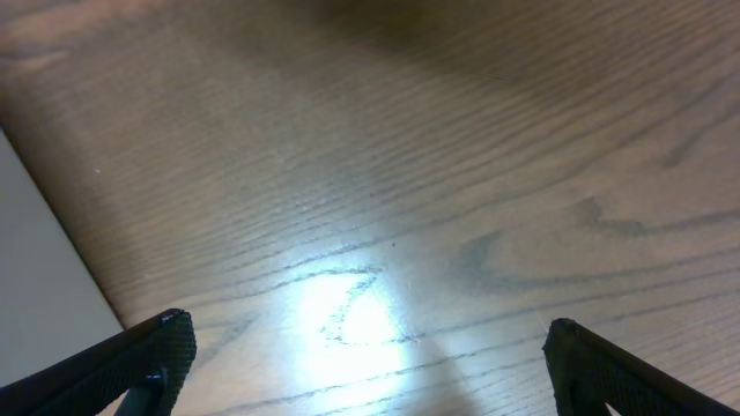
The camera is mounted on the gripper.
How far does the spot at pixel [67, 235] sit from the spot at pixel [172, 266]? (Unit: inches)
2.6
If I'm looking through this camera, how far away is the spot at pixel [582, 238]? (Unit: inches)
8.7
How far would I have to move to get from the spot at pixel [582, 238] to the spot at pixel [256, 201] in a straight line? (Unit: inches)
7.6
